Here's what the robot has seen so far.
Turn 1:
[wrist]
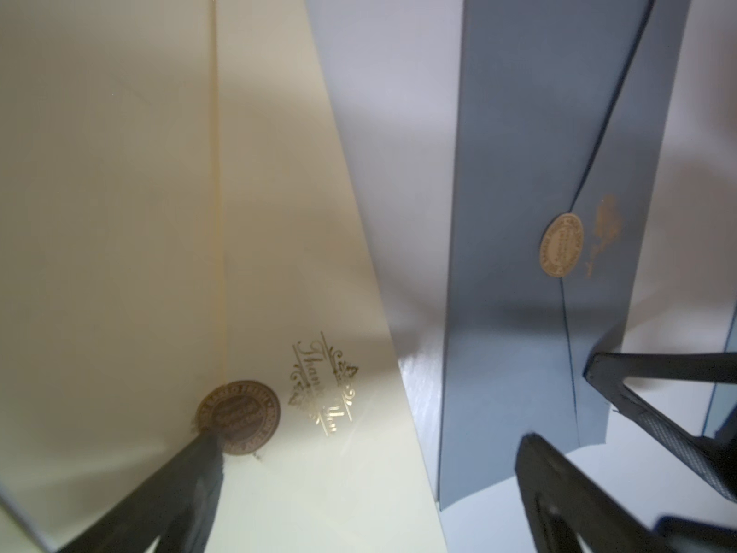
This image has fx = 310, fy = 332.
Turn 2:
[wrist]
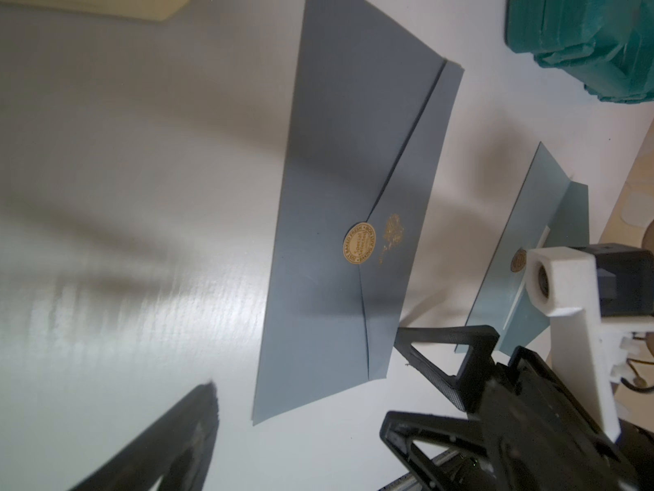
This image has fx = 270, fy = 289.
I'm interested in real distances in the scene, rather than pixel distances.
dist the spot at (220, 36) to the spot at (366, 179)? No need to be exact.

Approx. 4 inches.

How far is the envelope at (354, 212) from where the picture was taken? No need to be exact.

Approx. 6 inches.

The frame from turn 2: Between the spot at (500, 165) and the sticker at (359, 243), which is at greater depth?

The spot at (500, 165).

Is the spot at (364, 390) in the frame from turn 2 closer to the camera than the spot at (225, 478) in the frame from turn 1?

No.

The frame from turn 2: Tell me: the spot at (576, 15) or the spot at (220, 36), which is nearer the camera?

The spot at (220, 36).

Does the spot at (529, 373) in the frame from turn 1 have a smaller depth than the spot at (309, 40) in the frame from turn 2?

No.

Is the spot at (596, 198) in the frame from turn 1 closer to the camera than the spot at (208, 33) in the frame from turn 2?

No.

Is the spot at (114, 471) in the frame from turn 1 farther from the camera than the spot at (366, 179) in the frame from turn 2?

No.

